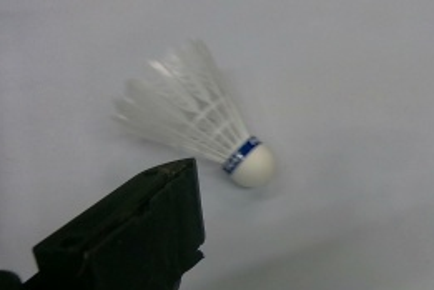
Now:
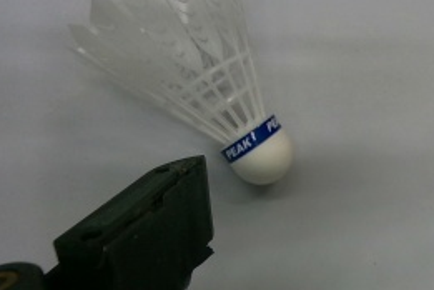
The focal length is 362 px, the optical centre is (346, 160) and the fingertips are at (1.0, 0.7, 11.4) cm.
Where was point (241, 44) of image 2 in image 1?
[222, 91]
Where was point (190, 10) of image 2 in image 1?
[185, 75]
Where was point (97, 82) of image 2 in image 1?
[131, 143]
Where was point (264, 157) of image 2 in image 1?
[252, 165]
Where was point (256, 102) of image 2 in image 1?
[240, 128]
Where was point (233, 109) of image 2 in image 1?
[225, 134]
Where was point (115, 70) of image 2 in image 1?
[143, 125]
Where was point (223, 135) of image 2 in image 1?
[222, 155]
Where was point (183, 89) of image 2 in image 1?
[190, 127]
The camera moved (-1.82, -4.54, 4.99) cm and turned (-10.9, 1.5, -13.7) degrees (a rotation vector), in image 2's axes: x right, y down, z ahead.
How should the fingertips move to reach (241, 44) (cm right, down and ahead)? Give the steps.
In image 1: (222, 91)
Lens distortion: small
Without the rotation = (222, 91) rotated by (10.9, -1.5, 13.7) degrees = (233, -16)
Parallax in y = -16 - 44 = -60 px
Pixels from centre = -16 - 160 = -176 px
Depth = (focal length · move down - pixels from centre · move ahead) / parallax = (362 · (-4.54) - (-176) · 4.99) / (-60) = (-1643.48 - (-878.24)) / (-60) = -765.24 / (-60) = 12.8 cm
Right of the camera = (x - centre x) · depth / focal length = (241 - 346) · 12.8 / 362 = -3.7 cm
Down from the camera = (y - centre y) · depth / focal length = (44 - 160) · 12.8 / 362 = -4.1 cm
From the fingertips = (right, down, depth) - fingertips = (-3.7, -4.1, 12.8) - (1.0, 0.7, 11.4) = (-4.7, -4.8, 1.4) cm
Between the fingers? no
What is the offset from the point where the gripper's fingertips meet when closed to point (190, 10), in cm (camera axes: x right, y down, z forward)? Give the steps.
In image 1: (185, 75)
Lens distortion: small
Without the rotation = (185, 75) rotated by (10.9, -1.5, 13.7) degrees = (196, -44)
Parallax in y = -44 - 10 = -54 px
Pixels from centre = -44 - 160 = -204 px
Depth = (focal length · move down - pixels from centre · move ahead) / parallax = (362 · (-4.54) - (-204) · 4.99) / (-54) = (-1643.48 - (-1017.96)) / (-54) = -625.52 / (-54) = 11.6 cm
Right of the camera = (x - centre x) · depth / focal length = (190 - 346) · 11.6 / 362 = -5.0 cm
Down from the camera = (y - centre y) · depth / focal length = (10 - 160) · 11.6 / 362 = -4.8 cm
From the fingertips = (right, down, depth) - fingertips = (-5.0, -4.8, 11.6) - (1.0, 0.7, 11.4) = (-6.0, -5.5, 0.2) cm
Between the fingers? no
